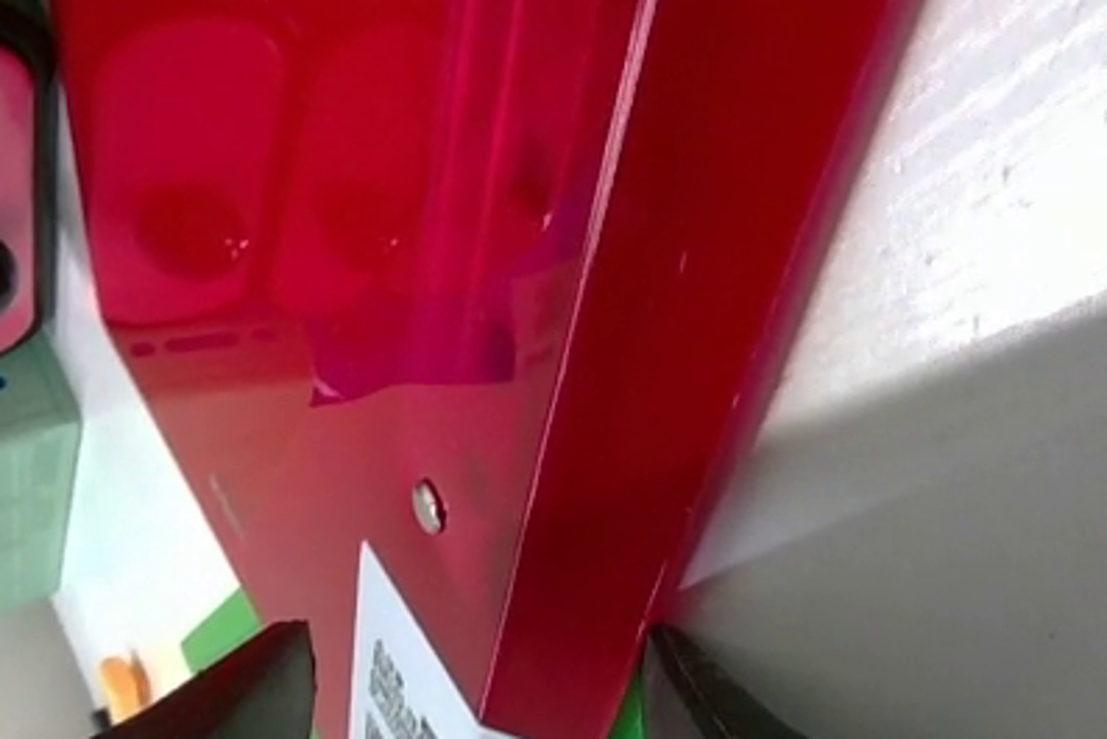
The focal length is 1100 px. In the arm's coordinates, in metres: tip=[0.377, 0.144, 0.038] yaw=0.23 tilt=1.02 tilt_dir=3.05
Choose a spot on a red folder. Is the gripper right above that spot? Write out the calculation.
Red folder: at (433, 210)
Going straight down, the gripper lands at: (488, 644)
Offset right in the image: about -0.023 m
Offset up in the image: about 0.053 m
Image right, in the arm's axes = (cos(yaw), sin(yaw)) = (cos(0.23), sin(0.23)) = (0.974, 0.228)
Image up, in the arm's axes = (-sin(yaw), cos(yaw)) = (-0.228, 0.974)
Move = offset right * image right + offset up * image up = -0.023 * (0.974, 0.228) + 0.053 * (-0.228, 0.974) = (-0.034, 0.046) m
Target = tip + move = (0.377, 0.144) + (-0.034, 0.046) = (0.343, 0.190) m
Distance to move = sqrt((-0.034)^2 + 0.046^2) = 0.057 m
Lined up (within 0.02 m)? 0.057 >= 0.02, so no
